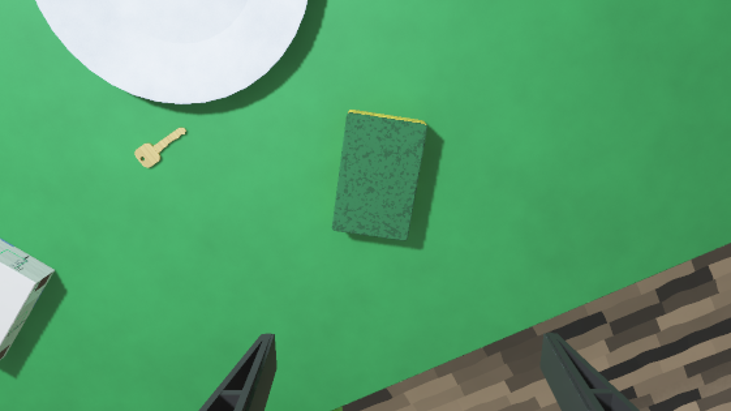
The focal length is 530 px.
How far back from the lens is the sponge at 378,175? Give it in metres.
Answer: 0.442 metres
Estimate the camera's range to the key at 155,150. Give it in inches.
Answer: 18.3 inches
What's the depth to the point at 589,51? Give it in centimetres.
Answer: 43.0 centimetres
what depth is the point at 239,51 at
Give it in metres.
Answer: 0.429 metres
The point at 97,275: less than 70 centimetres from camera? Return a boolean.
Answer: true
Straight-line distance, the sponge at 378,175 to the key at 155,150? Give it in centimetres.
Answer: 19.5 centimetres
